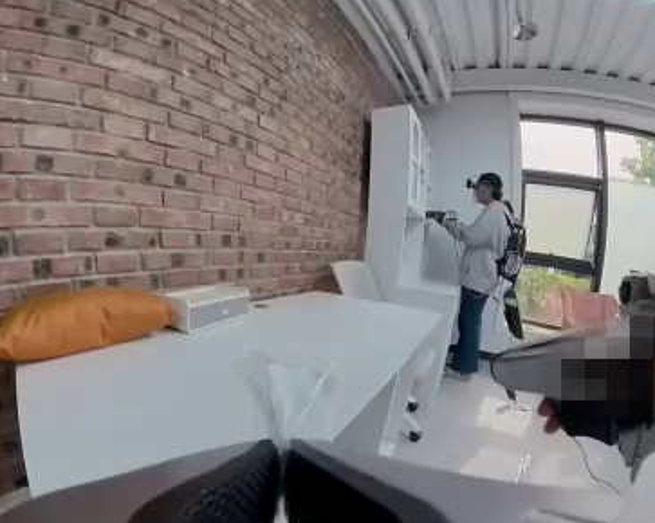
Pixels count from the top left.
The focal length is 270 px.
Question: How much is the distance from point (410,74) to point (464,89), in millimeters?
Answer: Estimated: 829 mm.

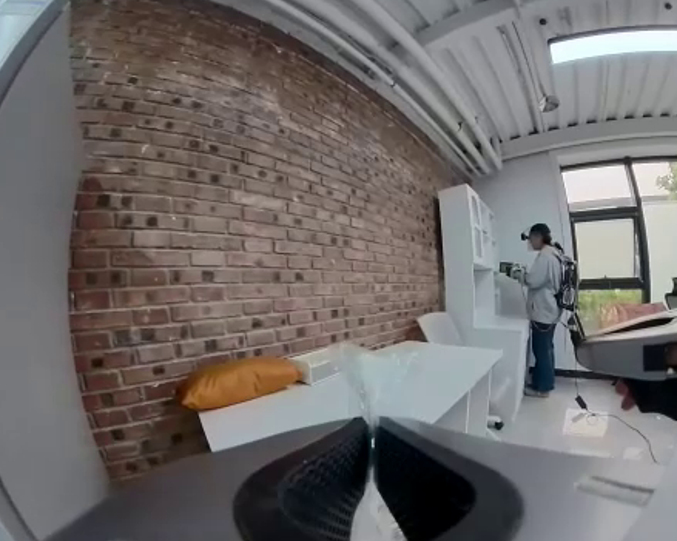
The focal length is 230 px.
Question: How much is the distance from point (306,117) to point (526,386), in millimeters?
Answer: Estimated: 2909 mm.

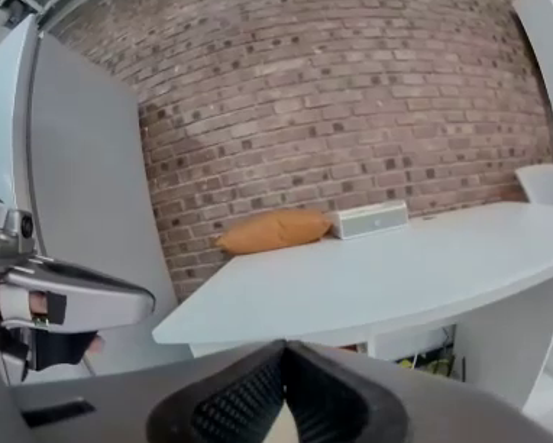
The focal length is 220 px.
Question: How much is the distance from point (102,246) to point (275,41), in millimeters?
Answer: Estimated: 975 mm.

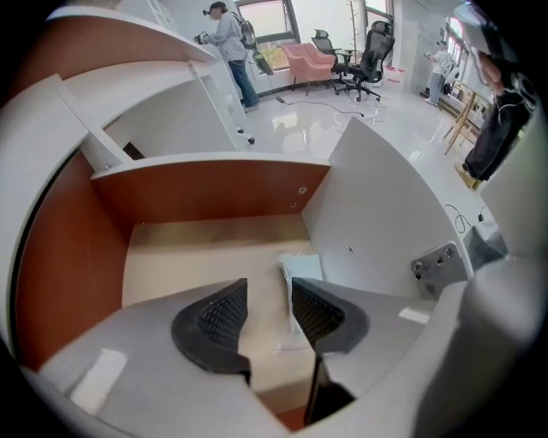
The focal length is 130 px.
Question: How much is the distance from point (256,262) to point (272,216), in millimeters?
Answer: Estimated: 73 mm.

